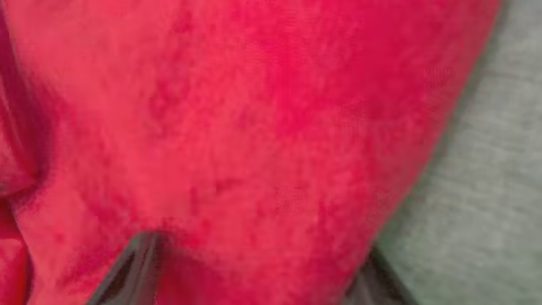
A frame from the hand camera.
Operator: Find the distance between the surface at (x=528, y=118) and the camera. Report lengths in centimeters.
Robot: 8.5 centimeters
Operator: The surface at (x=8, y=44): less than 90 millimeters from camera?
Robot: No
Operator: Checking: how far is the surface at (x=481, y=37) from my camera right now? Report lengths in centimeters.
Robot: 8.8 centimeters
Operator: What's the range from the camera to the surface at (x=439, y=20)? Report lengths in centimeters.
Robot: 8.4 centimeters
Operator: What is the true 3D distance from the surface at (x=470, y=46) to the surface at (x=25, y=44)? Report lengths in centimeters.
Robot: 12.7 centimeters
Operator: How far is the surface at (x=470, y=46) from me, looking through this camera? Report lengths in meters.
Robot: 0.087 meters
